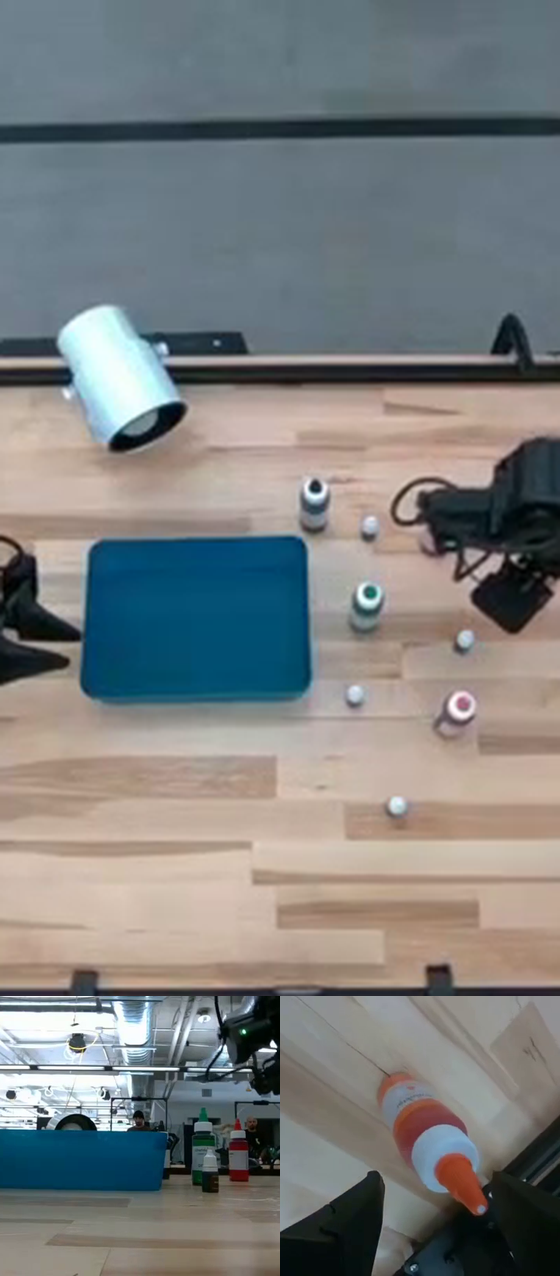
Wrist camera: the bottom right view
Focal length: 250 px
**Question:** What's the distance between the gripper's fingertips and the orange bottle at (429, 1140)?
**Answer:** about 1.8 centimeters

